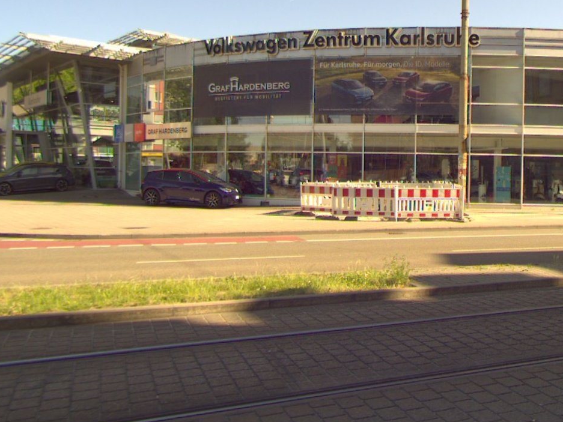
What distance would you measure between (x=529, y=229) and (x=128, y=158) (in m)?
24.2

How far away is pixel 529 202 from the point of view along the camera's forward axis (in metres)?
22.9

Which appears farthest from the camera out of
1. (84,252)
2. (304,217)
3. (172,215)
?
(172,215)

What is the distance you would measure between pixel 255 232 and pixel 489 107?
14008 millimetres

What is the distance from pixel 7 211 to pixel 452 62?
1679 centimetres

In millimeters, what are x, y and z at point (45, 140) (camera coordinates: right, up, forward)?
(-14818, 4432, 40212)

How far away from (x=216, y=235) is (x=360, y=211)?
6.82 meters

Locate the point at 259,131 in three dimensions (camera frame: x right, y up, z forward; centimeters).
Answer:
(-94, 357, 2774)

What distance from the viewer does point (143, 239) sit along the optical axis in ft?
44.4

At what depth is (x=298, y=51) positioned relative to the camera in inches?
1015

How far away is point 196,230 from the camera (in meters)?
15.6

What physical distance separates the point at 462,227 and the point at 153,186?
14.4 m

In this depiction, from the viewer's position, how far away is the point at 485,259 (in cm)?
849

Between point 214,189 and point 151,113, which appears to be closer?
point 214,189

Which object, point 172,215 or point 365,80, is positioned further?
point 365,80

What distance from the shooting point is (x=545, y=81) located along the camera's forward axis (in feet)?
95.1

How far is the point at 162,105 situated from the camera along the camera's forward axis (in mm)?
30156

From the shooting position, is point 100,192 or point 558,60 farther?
point 100,192

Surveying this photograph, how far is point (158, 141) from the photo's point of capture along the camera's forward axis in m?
34.4

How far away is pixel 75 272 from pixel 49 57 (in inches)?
1127

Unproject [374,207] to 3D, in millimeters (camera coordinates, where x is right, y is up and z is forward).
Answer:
(2971, 109, 18756)

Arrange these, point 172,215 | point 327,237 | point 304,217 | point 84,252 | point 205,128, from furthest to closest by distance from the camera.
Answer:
point 205,128, point 172,215, point 304,217, point 327,237, point 84,252

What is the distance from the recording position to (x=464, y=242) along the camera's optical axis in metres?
12.0
